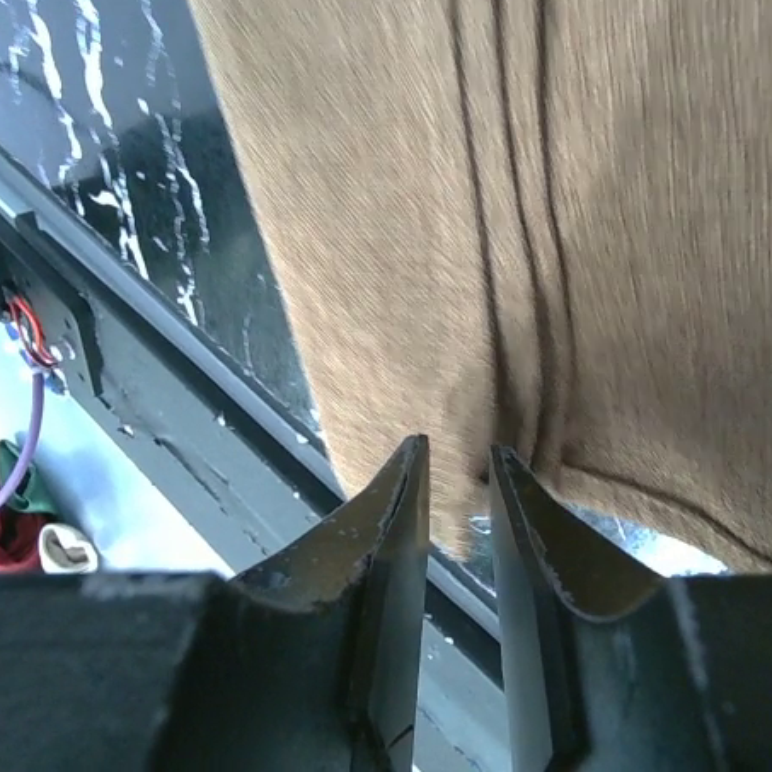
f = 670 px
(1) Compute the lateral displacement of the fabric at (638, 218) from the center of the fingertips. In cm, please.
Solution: right by 3.1 cm
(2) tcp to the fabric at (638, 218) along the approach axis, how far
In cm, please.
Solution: 0.8 cm
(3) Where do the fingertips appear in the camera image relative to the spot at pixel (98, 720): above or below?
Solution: above
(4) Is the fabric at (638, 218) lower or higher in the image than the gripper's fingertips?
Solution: higher
